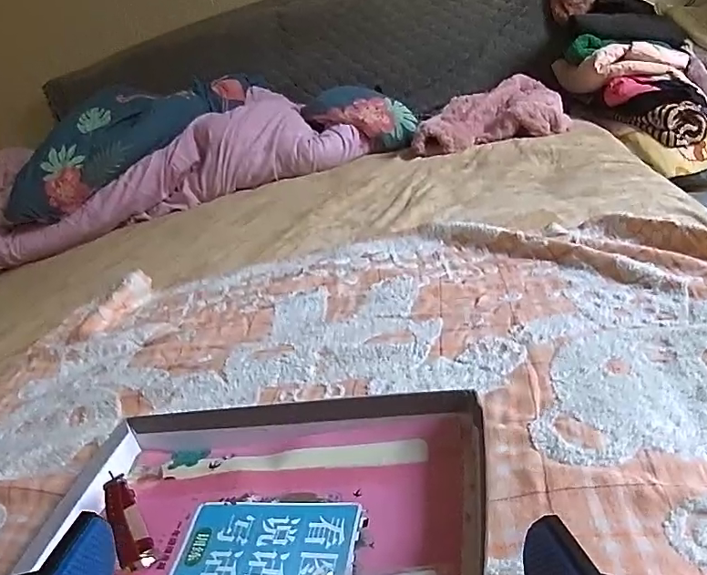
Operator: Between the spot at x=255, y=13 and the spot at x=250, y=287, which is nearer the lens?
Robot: The spot at x=250, y=287
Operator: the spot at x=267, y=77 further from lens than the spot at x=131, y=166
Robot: Yes
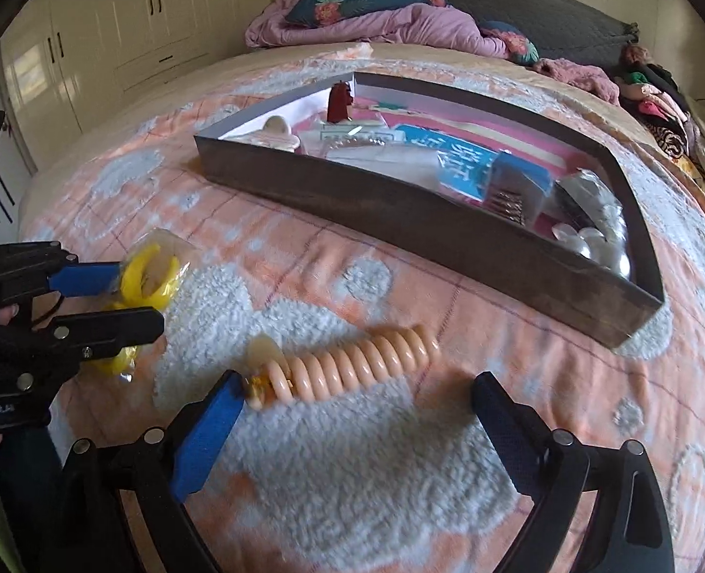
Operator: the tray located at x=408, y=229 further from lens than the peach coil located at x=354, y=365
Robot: Yes
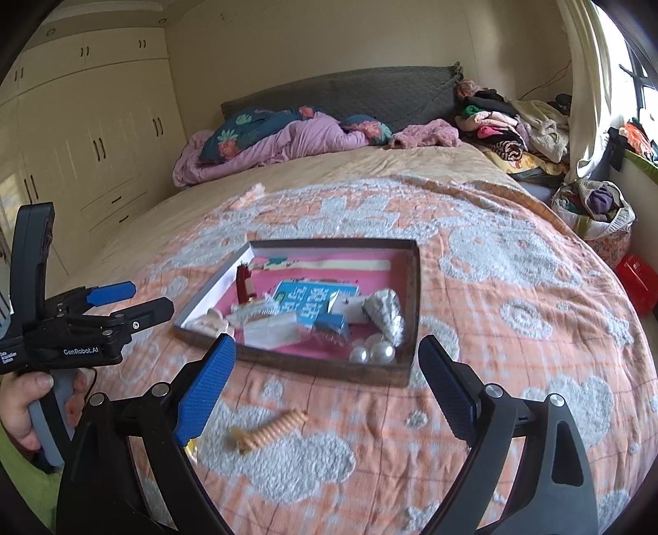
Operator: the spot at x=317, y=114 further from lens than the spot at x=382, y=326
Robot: Yes
